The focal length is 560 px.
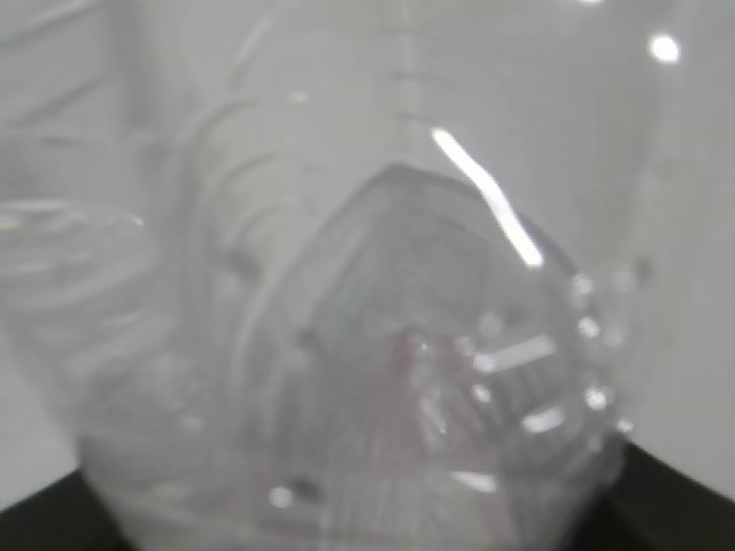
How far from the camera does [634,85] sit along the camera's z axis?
38.9 centimetres

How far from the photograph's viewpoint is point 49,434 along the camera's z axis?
308 mm

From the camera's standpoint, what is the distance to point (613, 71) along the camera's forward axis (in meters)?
0.39

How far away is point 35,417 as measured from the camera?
301mm
